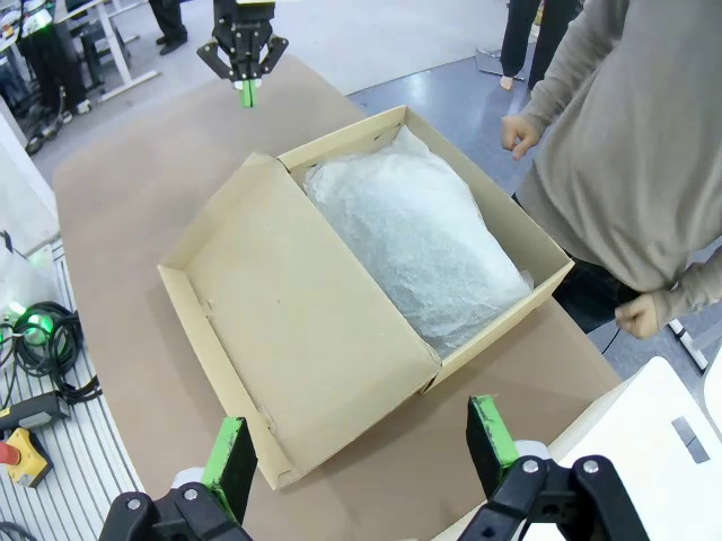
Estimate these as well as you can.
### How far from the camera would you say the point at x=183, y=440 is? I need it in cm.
46cm

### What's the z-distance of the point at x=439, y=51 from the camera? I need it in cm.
194cm

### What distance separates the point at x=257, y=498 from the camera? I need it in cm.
42cm

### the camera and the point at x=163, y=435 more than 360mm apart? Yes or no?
yes

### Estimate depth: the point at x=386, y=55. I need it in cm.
195cm

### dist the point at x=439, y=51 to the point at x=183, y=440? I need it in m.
2.17m

